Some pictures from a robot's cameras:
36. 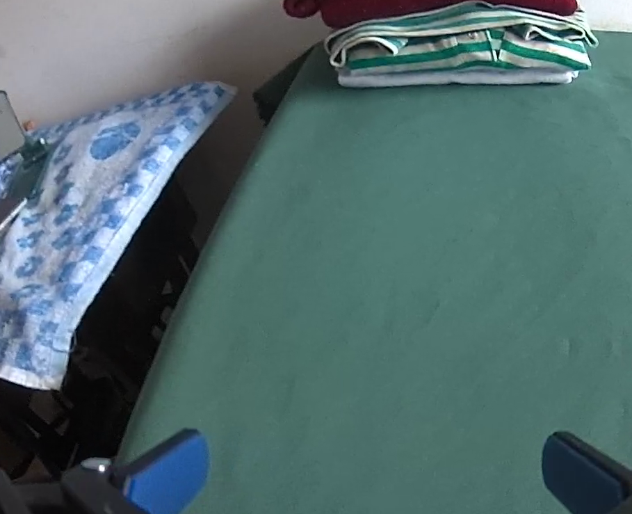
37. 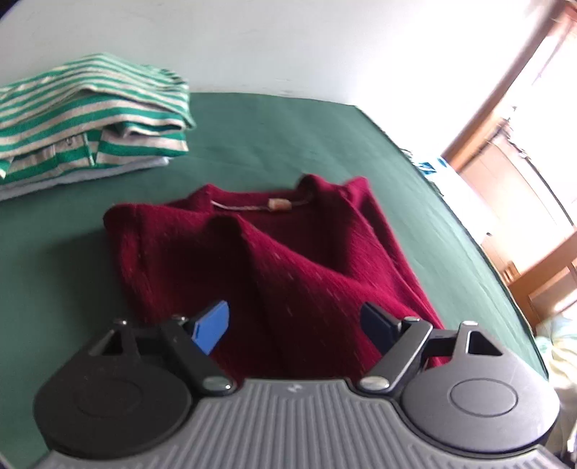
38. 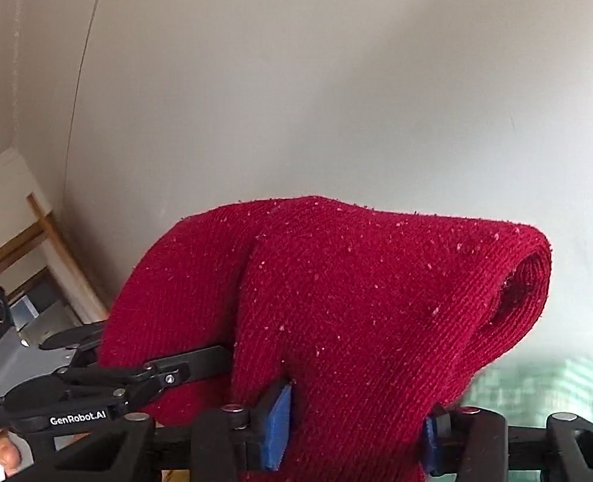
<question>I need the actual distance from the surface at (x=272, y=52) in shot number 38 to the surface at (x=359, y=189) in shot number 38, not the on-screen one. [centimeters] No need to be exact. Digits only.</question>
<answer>25</answer>
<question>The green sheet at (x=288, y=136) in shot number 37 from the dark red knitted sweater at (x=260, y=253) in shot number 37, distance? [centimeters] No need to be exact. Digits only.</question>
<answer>27</answer>
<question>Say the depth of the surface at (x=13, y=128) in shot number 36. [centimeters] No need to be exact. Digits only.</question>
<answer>56</answer>
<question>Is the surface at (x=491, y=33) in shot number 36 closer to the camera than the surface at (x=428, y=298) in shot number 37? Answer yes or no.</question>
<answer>No.</answer>
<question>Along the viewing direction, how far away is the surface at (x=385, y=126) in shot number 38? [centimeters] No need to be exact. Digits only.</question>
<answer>57</answer>
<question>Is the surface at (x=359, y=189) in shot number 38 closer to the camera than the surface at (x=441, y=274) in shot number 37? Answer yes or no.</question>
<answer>No.</answer>
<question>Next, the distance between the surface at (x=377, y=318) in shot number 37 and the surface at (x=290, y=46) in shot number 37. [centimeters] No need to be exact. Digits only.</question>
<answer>48</answer>
